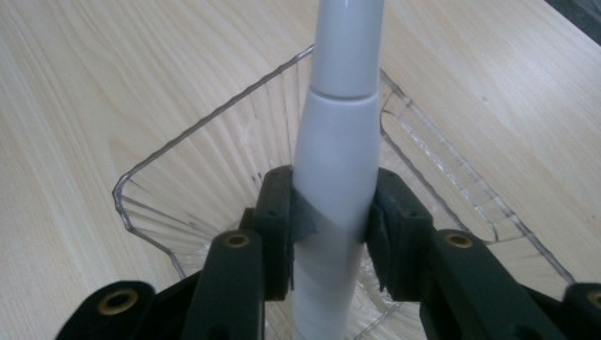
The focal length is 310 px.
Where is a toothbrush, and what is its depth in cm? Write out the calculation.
Pixel: (335, 174)
Endpoints: (294, 166), (376, 171)
Size in pixels = sqrt((376 - 294)**2 + (171 - 166)**2) = 82 px
True size ~ 2.3 cm
Depth = focal length * true size / size in pixels = 310 * 2.3 / 82 = 8.7 cm
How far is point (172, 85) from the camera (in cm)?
22.9
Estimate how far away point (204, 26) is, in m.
0.246
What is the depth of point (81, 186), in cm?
20.4
